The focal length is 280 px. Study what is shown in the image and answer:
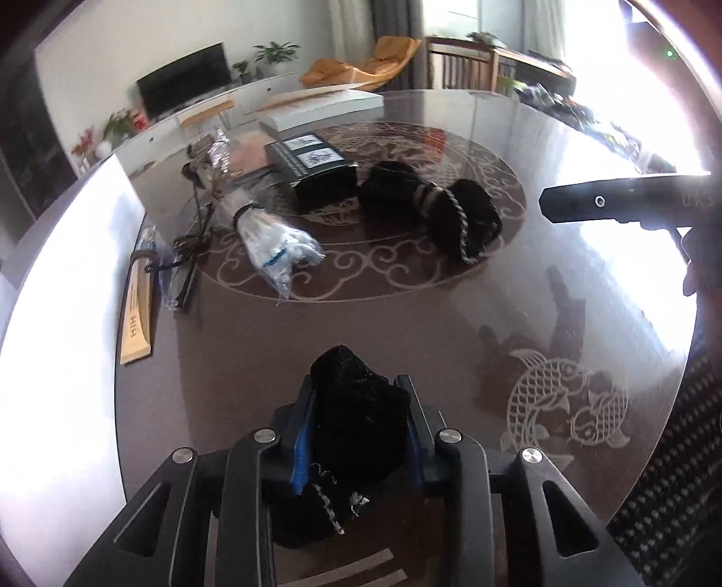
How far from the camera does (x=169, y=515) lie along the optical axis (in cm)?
4.3

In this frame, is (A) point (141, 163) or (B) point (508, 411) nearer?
(B) point (508, 411)

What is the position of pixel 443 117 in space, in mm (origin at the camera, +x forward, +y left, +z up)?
(369, -153, 333)

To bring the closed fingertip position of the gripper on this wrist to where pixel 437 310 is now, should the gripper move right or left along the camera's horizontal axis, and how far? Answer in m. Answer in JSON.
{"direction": "right", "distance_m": 0.050}

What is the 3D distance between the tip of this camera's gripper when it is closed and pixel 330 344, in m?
0.032

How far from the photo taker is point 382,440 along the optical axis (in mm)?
93

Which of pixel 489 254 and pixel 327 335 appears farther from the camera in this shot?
pixel 489 254

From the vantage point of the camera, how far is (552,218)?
0.384ft

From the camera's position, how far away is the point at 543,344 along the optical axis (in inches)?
5.51

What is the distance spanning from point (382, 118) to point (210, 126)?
253.6 centimetres

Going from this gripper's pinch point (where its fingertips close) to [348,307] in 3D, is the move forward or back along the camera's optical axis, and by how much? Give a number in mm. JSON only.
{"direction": "forward", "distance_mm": 37}

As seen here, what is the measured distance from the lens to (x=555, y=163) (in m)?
0.276

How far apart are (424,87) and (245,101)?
166.7 centimetres

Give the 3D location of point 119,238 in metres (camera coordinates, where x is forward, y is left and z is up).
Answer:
(0.208, 0.247, 0.079)

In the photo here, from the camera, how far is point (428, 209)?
0.561 feet

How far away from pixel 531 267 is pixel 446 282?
0.238 feet

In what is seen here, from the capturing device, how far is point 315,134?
0.820ft

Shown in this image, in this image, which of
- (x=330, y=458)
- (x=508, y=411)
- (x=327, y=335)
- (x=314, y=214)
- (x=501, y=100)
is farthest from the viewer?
(x=501, y=100)

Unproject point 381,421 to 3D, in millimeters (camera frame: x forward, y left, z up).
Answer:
(96, -10, -39)

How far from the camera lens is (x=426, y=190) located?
174mm

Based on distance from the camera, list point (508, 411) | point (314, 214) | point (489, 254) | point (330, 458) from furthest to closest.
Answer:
point (314, 214) > point (489, 254) > point (508, 411) > point (330, 458)

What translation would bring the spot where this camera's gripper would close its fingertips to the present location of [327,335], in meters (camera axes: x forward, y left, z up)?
(0.027, 0.015, 0.023)

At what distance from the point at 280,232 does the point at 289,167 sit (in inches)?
3.61

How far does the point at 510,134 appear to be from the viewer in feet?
1.086

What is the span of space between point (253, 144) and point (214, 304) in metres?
0.272

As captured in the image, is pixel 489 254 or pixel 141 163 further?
pixel 141 163

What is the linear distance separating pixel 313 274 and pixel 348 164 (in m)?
0.100
